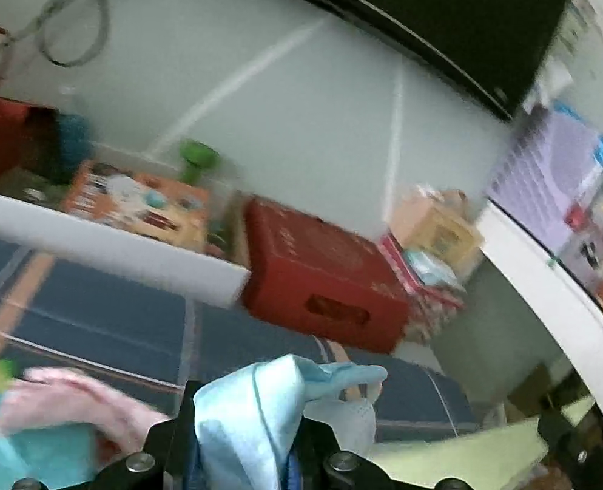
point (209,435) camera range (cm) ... 8.5
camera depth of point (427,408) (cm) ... 53.9
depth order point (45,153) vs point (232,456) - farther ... point (45,153)
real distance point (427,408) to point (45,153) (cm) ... 82.3
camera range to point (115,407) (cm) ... 20.0
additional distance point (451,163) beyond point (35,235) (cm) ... 45.9
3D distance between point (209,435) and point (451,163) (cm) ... 93.0
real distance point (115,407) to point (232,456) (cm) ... 16.4
